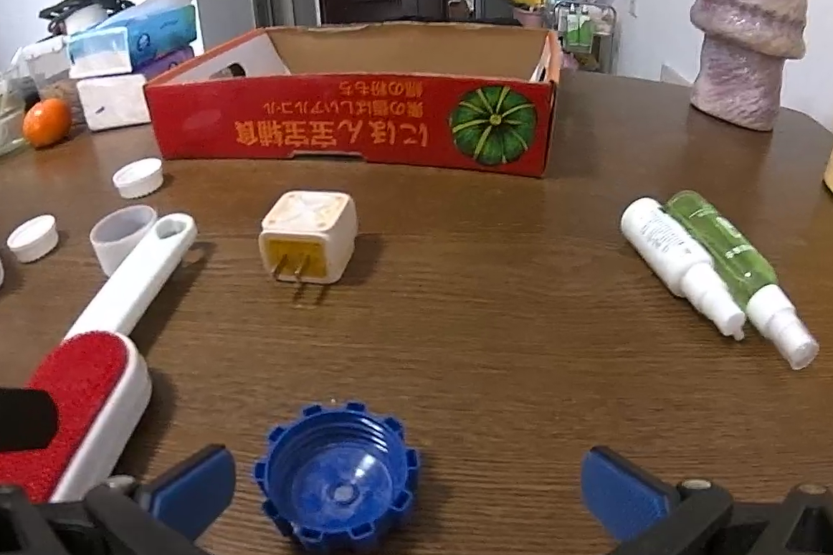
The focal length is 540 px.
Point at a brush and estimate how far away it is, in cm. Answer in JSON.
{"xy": [94, 377], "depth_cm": 19.2}
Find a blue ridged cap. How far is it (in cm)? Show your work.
Location: (338, 475)
Edges: (257, 483), (418, 472)
Span in the image = √((418 - 257)² + (483 - 472)²) = 161 px
True span ≈ 5.3 cm
Distance = focal length · true span / span in the image = 540 · 5.3 / 161 = 17.8 cm
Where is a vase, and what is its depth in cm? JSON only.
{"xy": [748, 11], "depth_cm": 39.3}
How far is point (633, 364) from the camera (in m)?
0.229
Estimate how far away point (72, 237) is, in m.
0.339
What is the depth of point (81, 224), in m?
0.352
